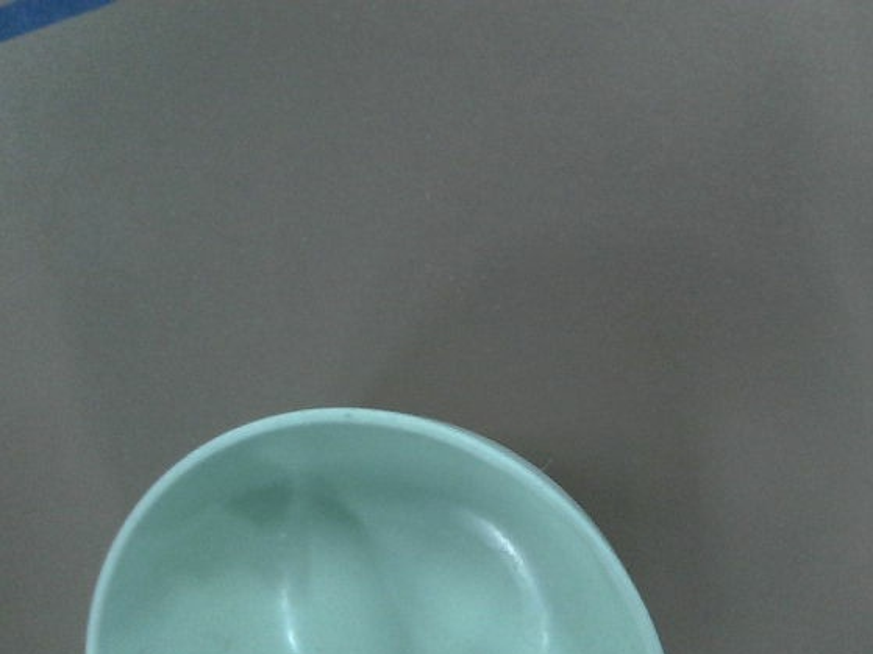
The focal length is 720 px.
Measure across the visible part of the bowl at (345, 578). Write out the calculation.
Actual size: about 12.1 cm
Opposite edges: (99, 579), (628, 579)
Size in the image = 628 - 99 = 529 px
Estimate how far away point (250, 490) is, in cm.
17.9
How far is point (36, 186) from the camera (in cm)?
22.2
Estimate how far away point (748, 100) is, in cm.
18.1
